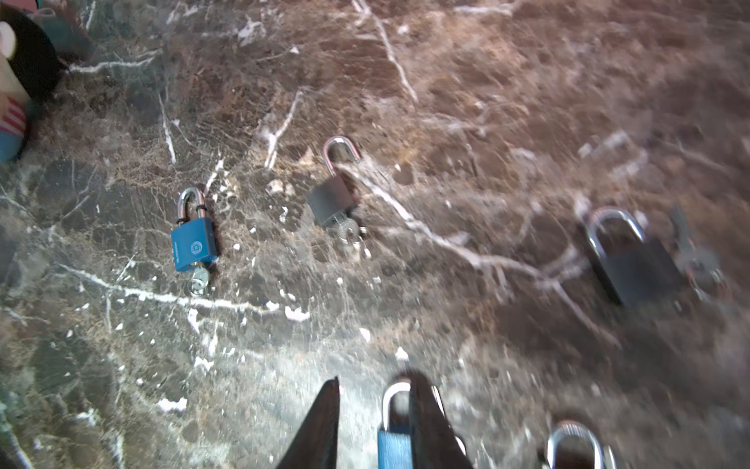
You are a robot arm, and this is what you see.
Question: If a robot asked for the item further right, in the camera's view, chose wrongly, which did it take, the shackle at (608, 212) or the blue padlock at (193, 241)?
Answer: The blue padlock.

Question: A robot ignoring depth compares the image sizes of the blue padlock at (193, 241) and the dark padlock at (639, 276). Would it underestimate or overestimate the true size of the dark padlock at (639, 276) relative to the blue padlock at (193, 241)?
Answer: Overestimate.

Question: Should someone push the dark padlock at (639, 276) rightward, as the camera sees it, to bring it within the gripper's reach?
Answer: No.

Question: If this image had been mistakenly mirrored left-to-right, on which side of the blue padlock at (193, 241) would the shackle appear, right or left?
Answer: Left.

